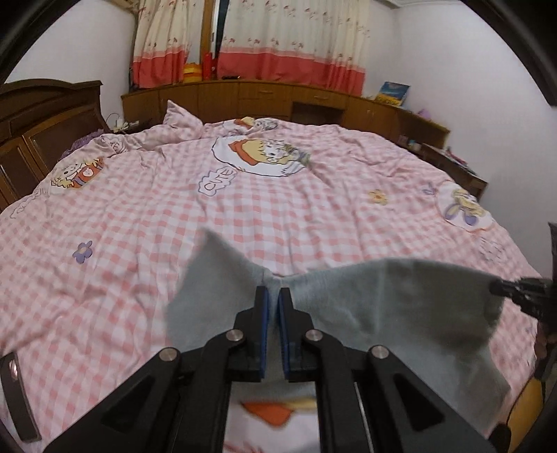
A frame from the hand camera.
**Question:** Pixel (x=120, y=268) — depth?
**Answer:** 286 mm

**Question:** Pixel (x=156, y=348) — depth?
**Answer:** 222 mm

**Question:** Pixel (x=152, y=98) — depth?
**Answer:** 1457 mm

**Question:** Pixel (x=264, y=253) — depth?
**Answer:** 354 mm

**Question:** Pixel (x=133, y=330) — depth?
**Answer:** 233 mm

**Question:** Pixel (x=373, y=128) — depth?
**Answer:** 1859 mm

